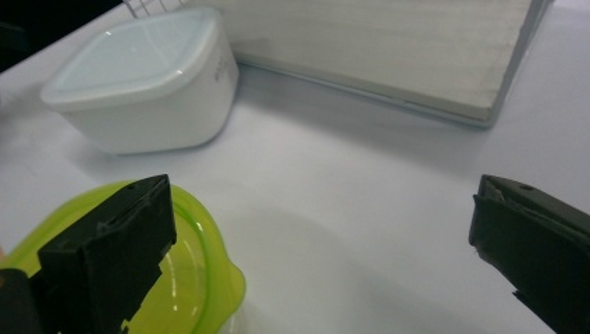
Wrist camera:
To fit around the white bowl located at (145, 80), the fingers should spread 5.4 in.
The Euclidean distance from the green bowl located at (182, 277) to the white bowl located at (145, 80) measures 4.8 in.
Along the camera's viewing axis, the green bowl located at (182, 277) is 6.4 in out.
